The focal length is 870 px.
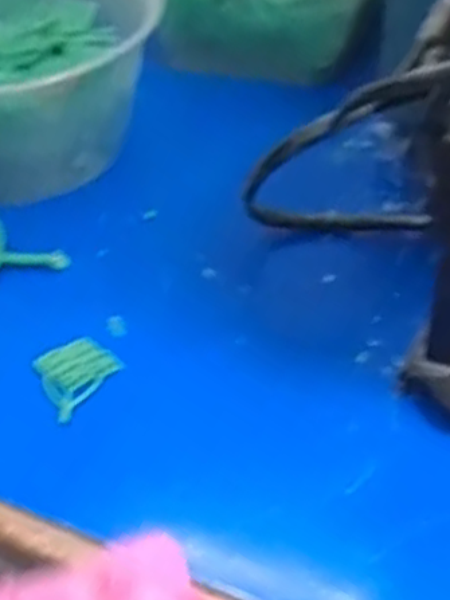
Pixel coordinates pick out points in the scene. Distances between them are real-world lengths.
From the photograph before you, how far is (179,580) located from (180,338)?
0.664 ft

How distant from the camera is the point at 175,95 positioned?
48.6cm

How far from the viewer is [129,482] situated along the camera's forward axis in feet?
1.057

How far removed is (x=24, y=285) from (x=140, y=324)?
0.062 metres

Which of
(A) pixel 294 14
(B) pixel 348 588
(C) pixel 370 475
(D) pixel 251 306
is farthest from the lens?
(A) pixel 294 14

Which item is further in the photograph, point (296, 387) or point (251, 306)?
point (251, 306)

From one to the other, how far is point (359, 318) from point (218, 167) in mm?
123

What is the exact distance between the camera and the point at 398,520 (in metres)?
0.301

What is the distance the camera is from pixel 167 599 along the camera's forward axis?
6.88 inches

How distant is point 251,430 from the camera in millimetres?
335

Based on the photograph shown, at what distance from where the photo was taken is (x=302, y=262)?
41.1 centimetres

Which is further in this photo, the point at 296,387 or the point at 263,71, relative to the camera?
the point at 263,71

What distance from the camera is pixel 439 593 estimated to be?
280 millimetres

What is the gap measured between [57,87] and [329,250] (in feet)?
0.479

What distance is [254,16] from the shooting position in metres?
0.521

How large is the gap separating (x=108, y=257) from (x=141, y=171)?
0.064m

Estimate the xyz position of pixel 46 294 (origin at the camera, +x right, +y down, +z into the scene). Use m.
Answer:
(-0.083, -0.002, 0.400)

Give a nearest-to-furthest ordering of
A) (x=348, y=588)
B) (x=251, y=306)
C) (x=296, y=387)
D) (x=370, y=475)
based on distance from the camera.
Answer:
(x=348, y=588) < (x=370, y=475) < (x=296, y=387) < (x=251, y=306)

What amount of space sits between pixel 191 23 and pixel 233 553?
341 mm

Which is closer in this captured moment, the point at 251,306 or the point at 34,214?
the point at 251,306

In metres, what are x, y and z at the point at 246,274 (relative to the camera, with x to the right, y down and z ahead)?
(0.010, -0.011, 0.406)

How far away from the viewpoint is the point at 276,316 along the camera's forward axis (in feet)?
1.261

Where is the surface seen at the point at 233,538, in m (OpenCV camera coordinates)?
(0.003, 0.083, 0.297)
